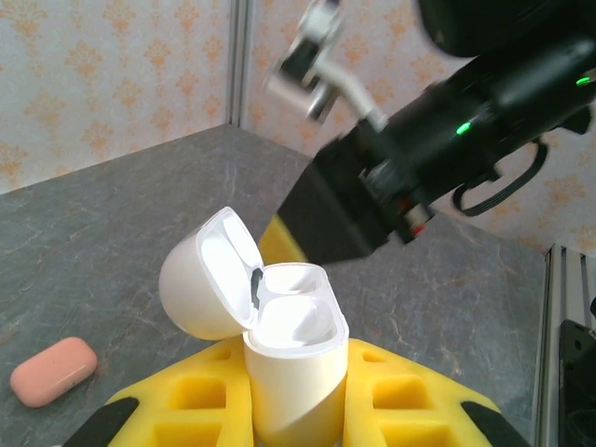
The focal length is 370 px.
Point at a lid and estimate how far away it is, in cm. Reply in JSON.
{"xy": [208, 291], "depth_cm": 6.2}
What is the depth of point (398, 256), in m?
0.54
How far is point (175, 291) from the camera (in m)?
0.07
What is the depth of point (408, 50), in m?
0.65
